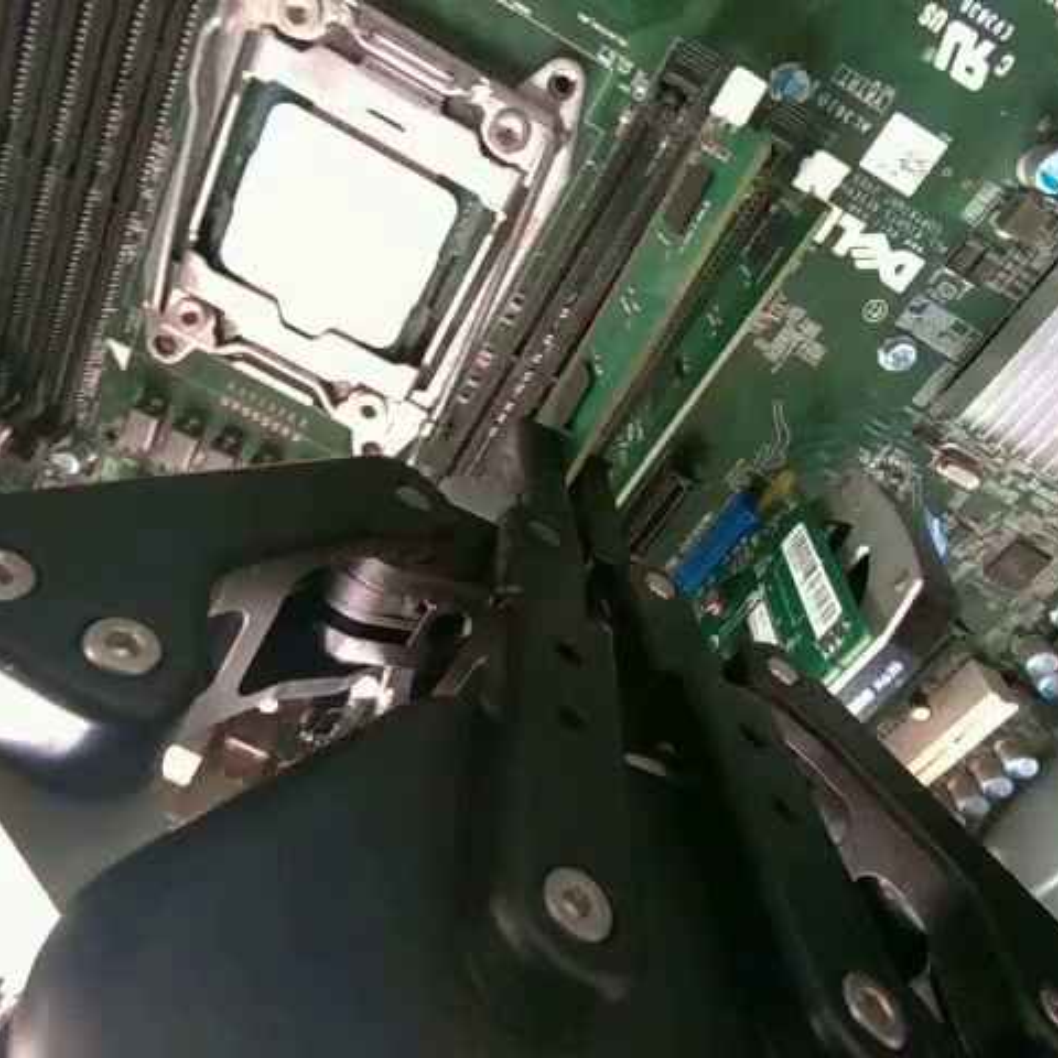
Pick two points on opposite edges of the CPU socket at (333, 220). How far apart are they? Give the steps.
Actual span ≈ 7.7 cm
Endpoints: (174, 177), (518, 270)
Span in the image = √((518 − 174)² + (270 − 177)²) = 356 px
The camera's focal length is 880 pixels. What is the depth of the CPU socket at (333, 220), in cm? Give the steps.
Depth = focal length × actual span / span in the image = 880 × 7.7 / 356 = 19.0 cm
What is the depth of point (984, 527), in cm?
21.3
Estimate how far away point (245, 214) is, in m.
0.19
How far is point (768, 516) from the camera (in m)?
0.20
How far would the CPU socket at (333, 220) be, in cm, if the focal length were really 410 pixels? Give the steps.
Depth = focal length × actual span / span in the image = 410 × 7.7 / 356 = 8.9 cm
